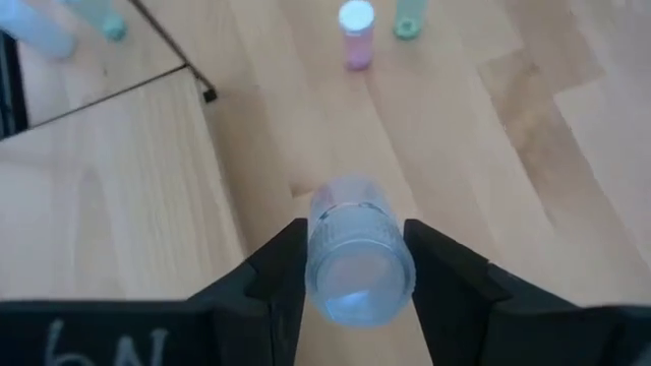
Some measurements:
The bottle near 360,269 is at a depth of 3.3 in.
